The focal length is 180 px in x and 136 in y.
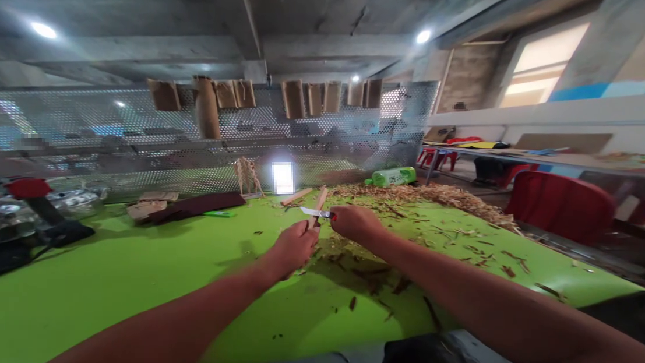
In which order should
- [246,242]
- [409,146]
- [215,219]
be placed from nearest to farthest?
[246,242] < [215,219] < [409,146]

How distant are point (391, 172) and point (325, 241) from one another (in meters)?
0.503

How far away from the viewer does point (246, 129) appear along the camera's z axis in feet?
19.226

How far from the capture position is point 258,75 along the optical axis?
396.6 cm

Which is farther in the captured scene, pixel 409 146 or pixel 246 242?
pixel 409 146

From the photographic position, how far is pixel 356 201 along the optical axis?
2.207ft

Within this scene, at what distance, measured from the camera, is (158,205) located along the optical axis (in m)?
0.589

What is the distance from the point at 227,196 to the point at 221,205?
0.275 feet

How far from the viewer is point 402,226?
0.497m

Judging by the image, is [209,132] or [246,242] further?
[209,132]

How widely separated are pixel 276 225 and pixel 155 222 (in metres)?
0.366

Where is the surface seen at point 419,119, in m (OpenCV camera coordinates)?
(0.370, -0.319, 0.793)

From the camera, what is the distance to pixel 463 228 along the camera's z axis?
1.624ft

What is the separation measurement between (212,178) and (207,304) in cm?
121.4

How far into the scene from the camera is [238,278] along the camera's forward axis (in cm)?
22.3

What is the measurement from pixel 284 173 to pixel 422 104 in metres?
0.627

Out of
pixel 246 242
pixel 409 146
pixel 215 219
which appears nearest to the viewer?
pixel 246 242

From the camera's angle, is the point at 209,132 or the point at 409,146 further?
the point at 409,146

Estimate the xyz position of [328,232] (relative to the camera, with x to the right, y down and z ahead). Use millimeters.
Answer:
(12, 169, 462)

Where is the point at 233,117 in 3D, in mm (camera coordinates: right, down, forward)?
(-2925, -2763, 5852)

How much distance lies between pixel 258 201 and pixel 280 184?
0.416 feet

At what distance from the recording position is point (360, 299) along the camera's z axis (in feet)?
0.916

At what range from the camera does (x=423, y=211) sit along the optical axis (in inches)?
23.40
